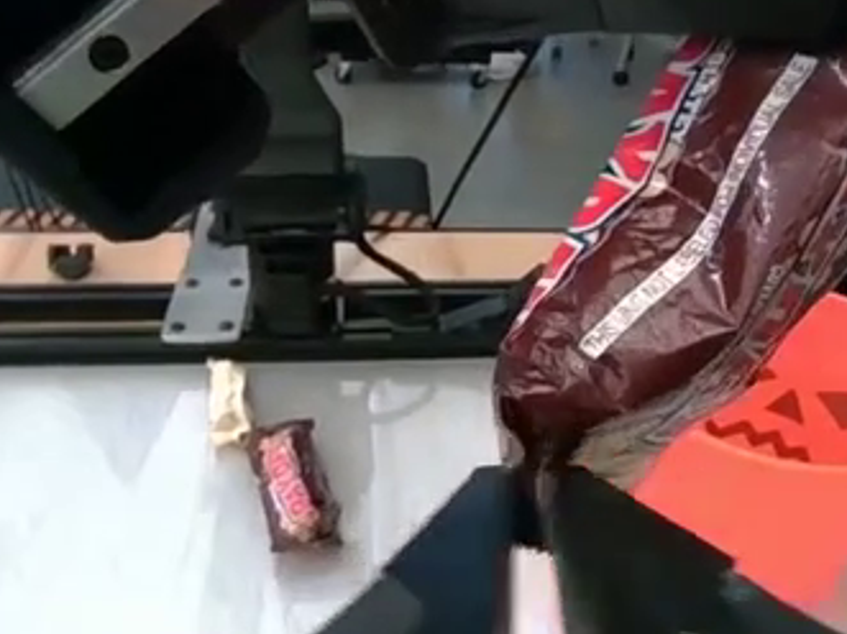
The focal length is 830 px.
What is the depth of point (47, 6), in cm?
12.3
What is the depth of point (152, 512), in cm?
44.4
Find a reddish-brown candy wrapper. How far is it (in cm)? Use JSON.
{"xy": [725, 221], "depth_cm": 9.7}
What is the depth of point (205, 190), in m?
0.150
